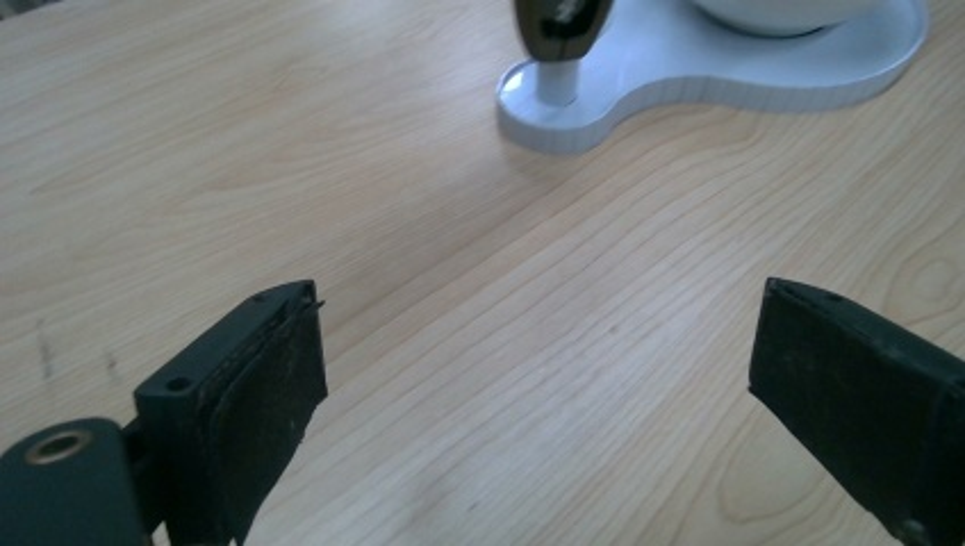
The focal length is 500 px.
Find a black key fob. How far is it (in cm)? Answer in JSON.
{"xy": [561, 23], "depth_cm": 18.6}
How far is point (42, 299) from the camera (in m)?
0.204
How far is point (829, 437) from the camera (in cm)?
7.8
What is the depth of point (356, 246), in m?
0.212
